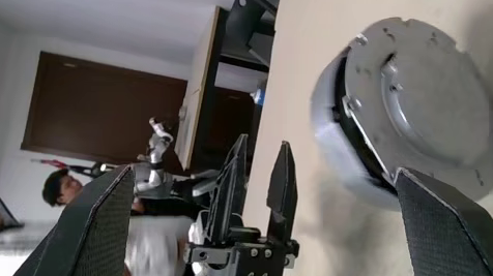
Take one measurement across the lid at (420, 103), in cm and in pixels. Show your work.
Physical size ≈ 8.7 cm
Opposite edges: (371, 26), (479, 196)
Size in pixels = √((479 − 371)² + (196 − 26)²) = 201 px
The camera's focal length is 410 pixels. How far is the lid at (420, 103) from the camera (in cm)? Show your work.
Depth = focal length × physical size / size in pixels = 410 × 8.7 / 201 = 17.7 cm
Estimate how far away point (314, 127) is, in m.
0.18
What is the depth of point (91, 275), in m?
0.07
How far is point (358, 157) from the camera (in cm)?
16.4
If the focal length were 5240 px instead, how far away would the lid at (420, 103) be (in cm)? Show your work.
Depth = focal length × physical size / size in pixels = 5240 × 8.7 / 201 = 226.8 cm
